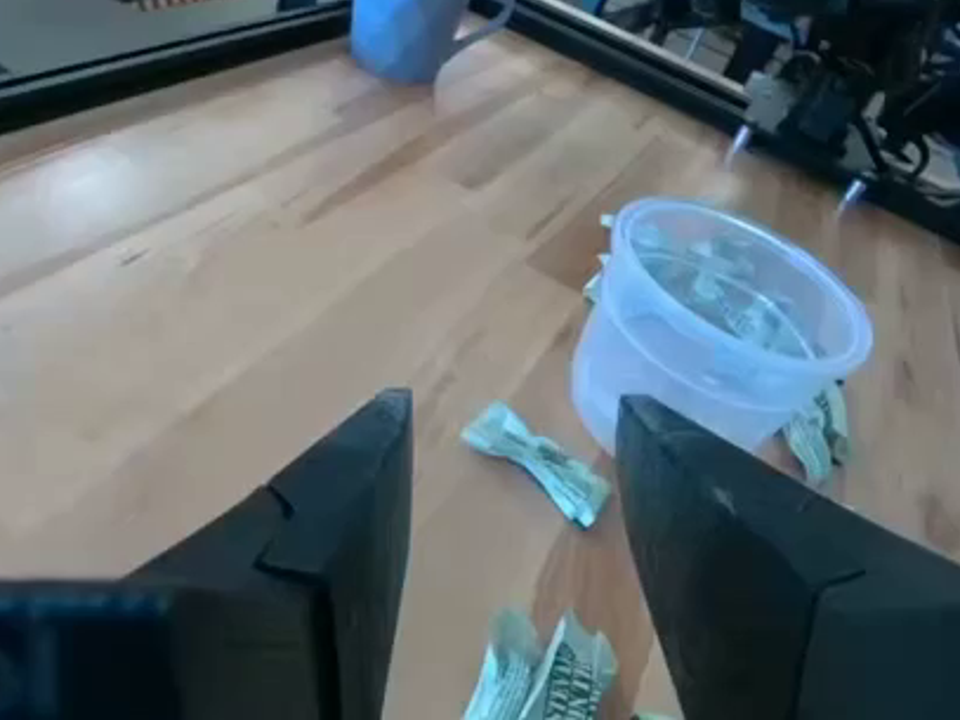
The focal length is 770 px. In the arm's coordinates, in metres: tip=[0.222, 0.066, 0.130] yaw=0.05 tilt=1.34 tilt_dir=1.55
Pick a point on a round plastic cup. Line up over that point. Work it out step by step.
Round plastic cup: pixel (682, 326)
Where the gripper would land: below the image
Gap right in the image ≈ 0.097 m
Gap up in the image ≈ 0.153 m
Image right, in the arm's axes = (cos(yaw), sin(yaw)) = (cos(0.05), sin(0.05)) = (0.999, 0.050)
Image up, in the arm's axes = (-sin(yaw), cos(yaw)) = (-0.050, 0.999)
Move = gap right × image right + gap up × image up = 0.097 × (0.999, 0.050) + 0.153 × (-0.050, 0.999) = (0.089, 0.158) m
Target = tip + move = (0.222, 0.066) + (0.089, 0.158) = (0.311, 0.224) m
Distance to move = √(0.089² + 0.158²) = 0.181 m
Lined up already (within 0.02 m)? 0.181 ≥ 0.02, so no
